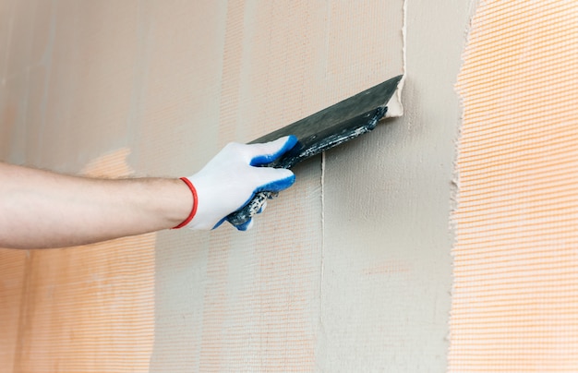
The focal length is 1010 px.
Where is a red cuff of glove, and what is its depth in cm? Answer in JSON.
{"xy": [194, 204], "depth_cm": 128.7}
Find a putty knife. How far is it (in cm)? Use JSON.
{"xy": [324, 134], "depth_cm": 126.6}
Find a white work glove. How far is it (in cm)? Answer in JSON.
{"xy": [237, 180], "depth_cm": 129.6}
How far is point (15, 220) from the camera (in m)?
1.187
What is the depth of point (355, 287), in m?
1.265
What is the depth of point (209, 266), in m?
1.485
